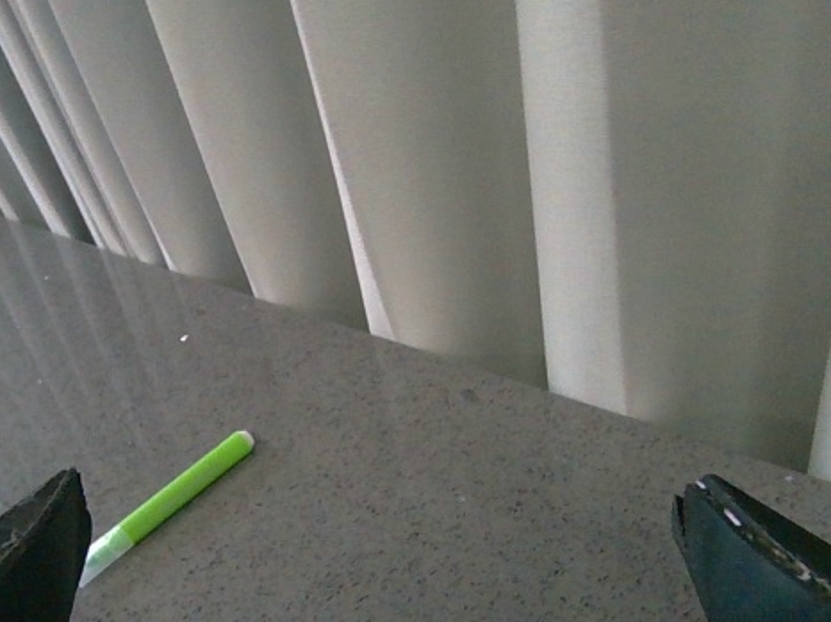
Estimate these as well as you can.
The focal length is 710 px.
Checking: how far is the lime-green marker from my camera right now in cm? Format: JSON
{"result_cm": 43.8}

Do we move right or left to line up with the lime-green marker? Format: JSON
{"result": "left"}

